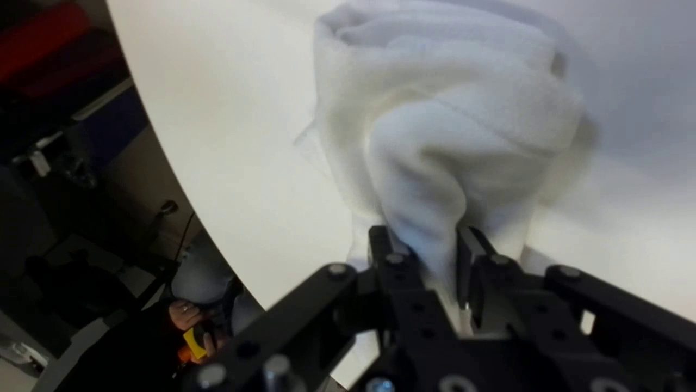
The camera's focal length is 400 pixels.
Tell me how far into the scene the spot at pixel x=435, y=239 sits, measured from the camera. Round it.
=> Roughly 6 inches from the viewpoint.
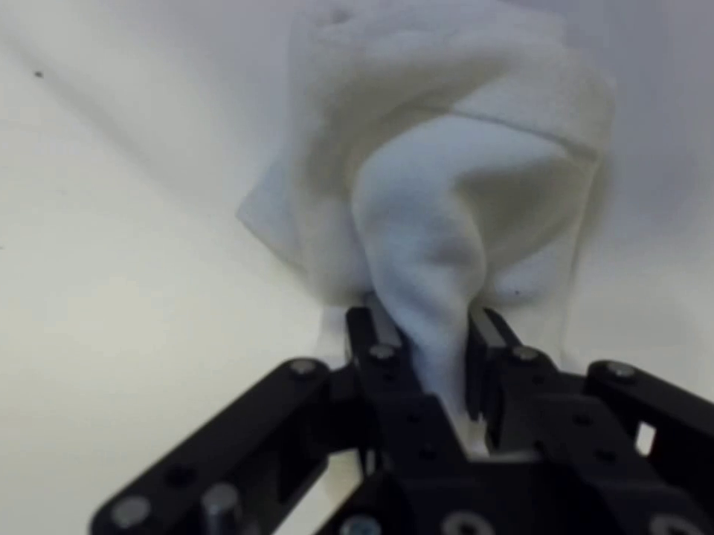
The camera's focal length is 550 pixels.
Tell me how far into the scene the towel seen at x=422, y=186 sits, measured from the camera. Round it.
=> Roughly 6 inches from the viewpoint.
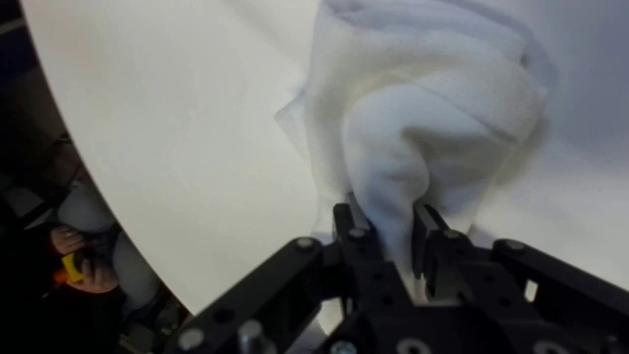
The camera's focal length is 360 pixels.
Tell me how far into the scene the spot at pixel x=598, y=89 sits, measured from the camera. Round it.
=> Roughly 5 inches from the viewpoint.
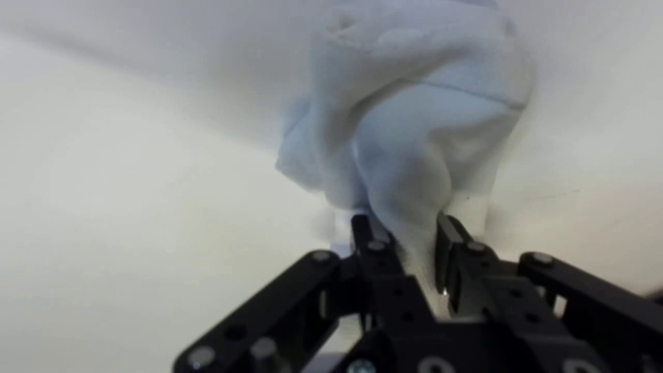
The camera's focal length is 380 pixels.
Tell me how far into the scene the spot at pixel x=43, y=349 sits, measured from the camera. Round it.
=> Roughly 11 inches from the viewpoint.
